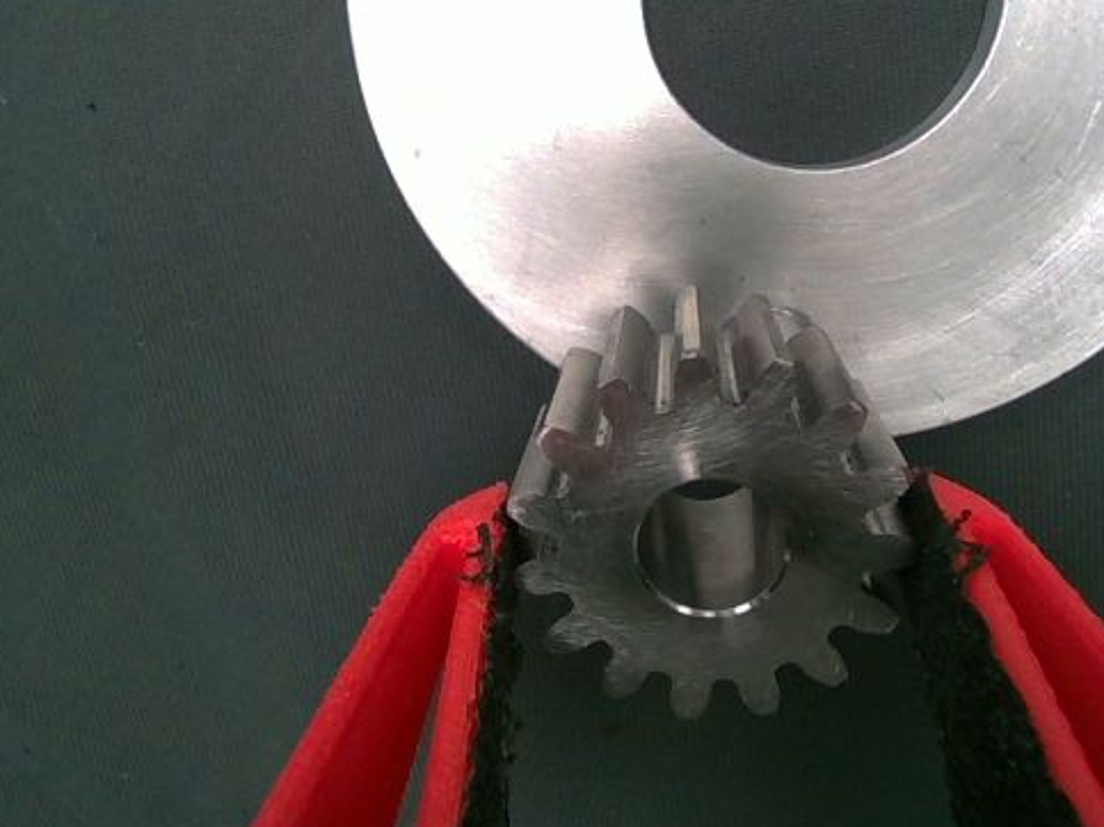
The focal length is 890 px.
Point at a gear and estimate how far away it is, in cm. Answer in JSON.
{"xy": [744, 567], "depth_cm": 9.5}
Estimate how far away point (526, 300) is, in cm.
13.3
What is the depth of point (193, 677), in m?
0.160
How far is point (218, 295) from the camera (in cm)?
14.2
